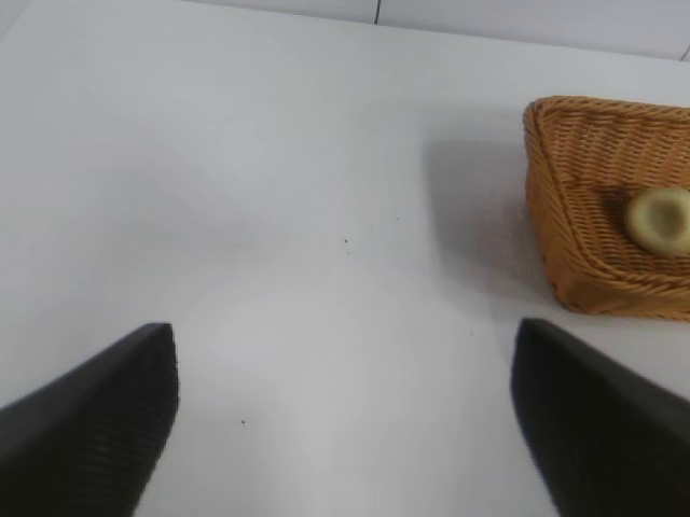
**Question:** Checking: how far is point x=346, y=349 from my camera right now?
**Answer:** Around 16.0 inches.

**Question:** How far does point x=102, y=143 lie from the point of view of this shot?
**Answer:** Around 19.7 inches.

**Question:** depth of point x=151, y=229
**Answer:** I'd estimate 17.7 inches.

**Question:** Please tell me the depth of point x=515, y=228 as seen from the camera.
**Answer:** Maybe 19.4 inches.

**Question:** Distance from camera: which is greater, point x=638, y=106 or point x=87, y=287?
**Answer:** That would be point x=638, y=106.

